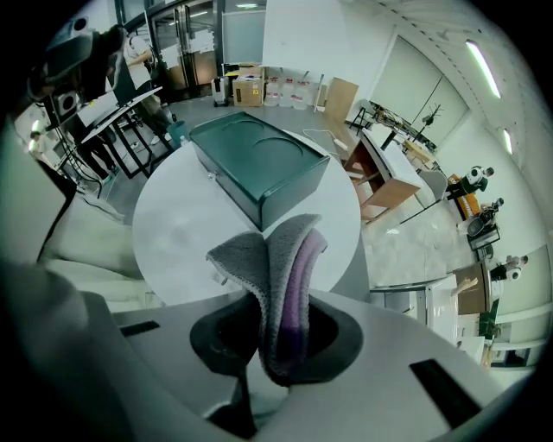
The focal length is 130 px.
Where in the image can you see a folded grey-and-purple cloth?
(277, 258)

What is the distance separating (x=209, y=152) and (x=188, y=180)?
0.336 feet

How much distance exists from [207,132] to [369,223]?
1.627 m

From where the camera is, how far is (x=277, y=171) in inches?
6.87

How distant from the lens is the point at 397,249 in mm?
1284

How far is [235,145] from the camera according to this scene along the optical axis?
0.643 feet

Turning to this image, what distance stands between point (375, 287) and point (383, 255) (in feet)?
1.219

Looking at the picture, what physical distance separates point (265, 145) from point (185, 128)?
1.641 m

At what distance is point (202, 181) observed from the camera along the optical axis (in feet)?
0.804

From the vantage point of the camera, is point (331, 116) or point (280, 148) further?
point (331, 116)

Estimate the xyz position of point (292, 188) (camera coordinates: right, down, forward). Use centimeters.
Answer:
(1.8, -4.5, 17.1)

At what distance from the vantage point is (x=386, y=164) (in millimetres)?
723

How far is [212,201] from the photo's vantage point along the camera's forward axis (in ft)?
0.742

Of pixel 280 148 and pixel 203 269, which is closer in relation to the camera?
pixel 203 269

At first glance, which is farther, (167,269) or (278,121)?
(278,121)

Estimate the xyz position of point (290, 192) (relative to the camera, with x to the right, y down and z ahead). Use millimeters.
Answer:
(16, -40, 176)

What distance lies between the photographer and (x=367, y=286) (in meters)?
0.811

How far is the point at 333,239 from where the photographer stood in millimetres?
216
